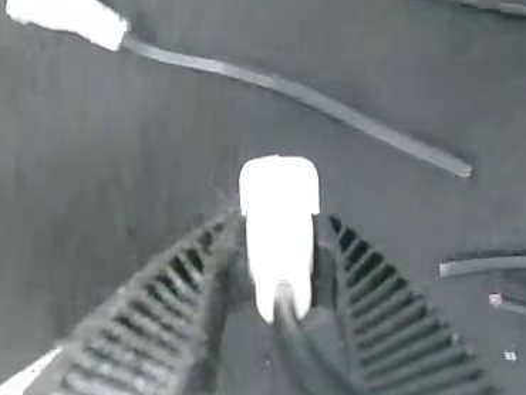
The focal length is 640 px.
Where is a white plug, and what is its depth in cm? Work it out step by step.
Pixel: (279, 192)
Endpoints: (246, 238), (313, 238)
Span in the image = 313 - 246 = 67 px
Real span: about 1.3 cm
Distance from the camera = focal length * real span / span in the image = 640 * 1.3 / 67 = 12.4 cm
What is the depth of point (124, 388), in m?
0.084
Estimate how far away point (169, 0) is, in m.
0.227
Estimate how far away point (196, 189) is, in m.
0.224
